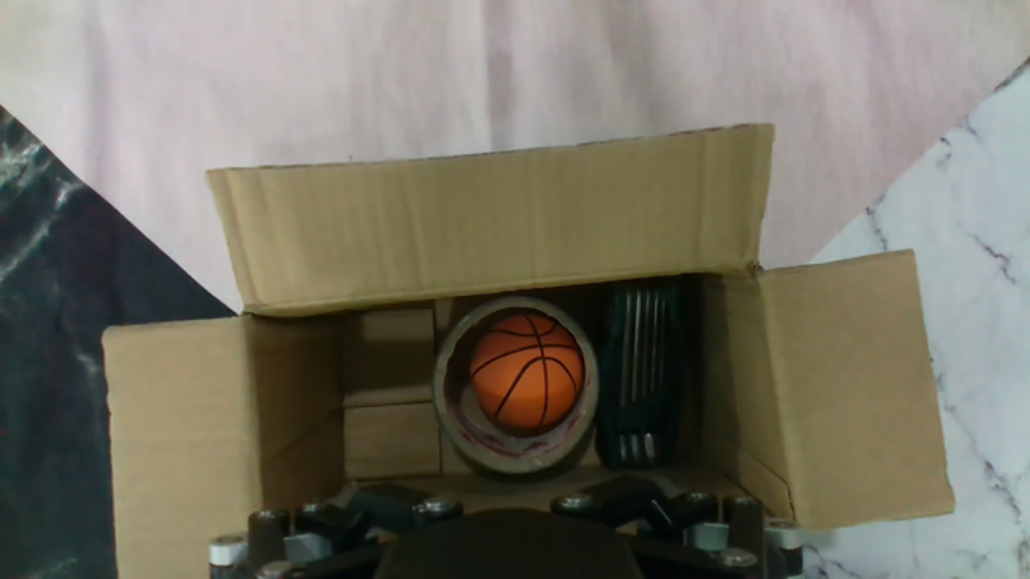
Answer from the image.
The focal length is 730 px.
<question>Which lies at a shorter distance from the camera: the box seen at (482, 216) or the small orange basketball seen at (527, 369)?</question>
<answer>the box</answer>
